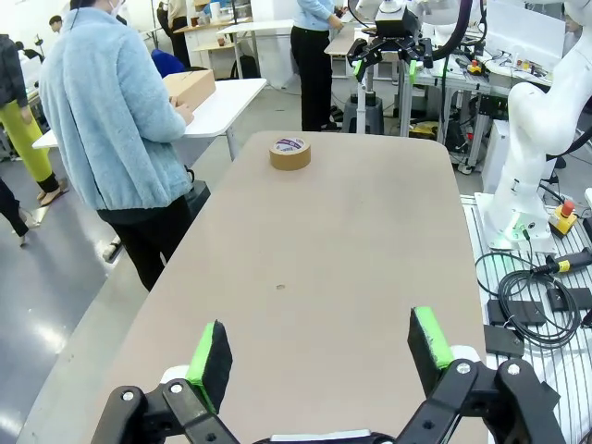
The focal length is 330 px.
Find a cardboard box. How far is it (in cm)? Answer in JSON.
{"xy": [189, 88], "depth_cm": 121.8}
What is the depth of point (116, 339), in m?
1.476
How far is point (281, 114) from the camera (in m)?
3.311
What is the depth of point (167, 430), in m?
0.093
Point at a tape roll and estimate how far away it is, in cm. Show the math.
Position in the image: (289, 154)
Edge pixels: (269, 154), (310, 154)
Span in pixels = 310 − 269 = 41 px
Actual span ≈ 10.6 cm
Depth = focal length × actual span / span in pixels = 330 × 10.6 / 41 = 85.3 cm
